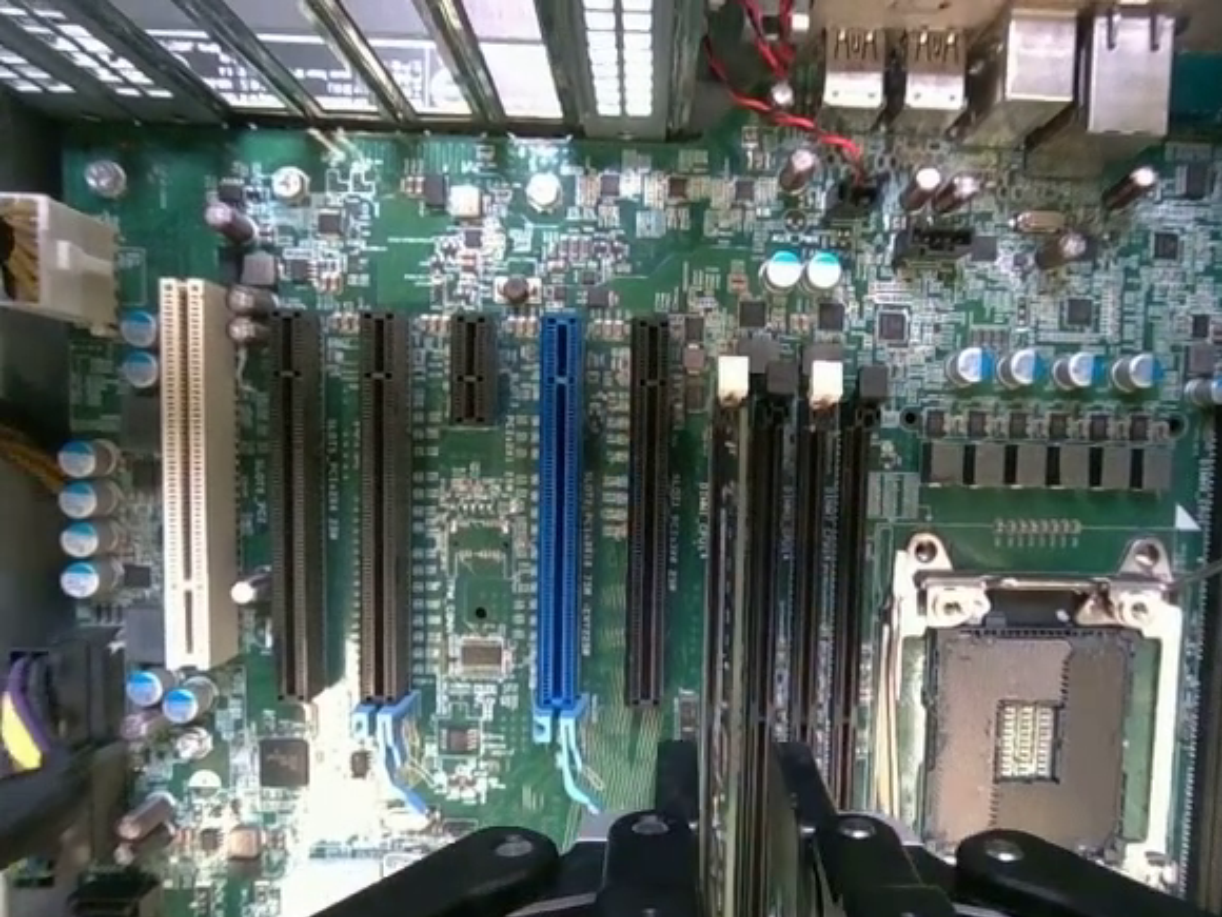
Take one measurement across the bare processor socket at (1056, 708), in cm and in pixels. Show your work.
Real size ≈ 7.3 cm
Edge pixels: (894, 703), (1176, 713)
Apparent size = √((1176 - 894)² + (713 - 703)²) = 282 px
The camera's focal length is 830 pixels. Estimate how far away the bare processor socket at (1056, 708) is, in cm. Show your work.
Distance = focal length · real size / apparent size = 830 · 7.3 / 282 = 21.5 cm
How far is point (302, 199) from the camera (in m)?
0.191
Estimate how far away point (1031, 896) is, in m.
0.091
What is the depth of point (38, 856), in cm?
17.1
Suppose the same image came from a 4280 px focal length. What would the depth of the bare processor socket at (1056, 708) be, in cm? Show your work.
Distance = focal length · real size / apparent size = 4280 · 7.3 / 282 = 110.8 cm
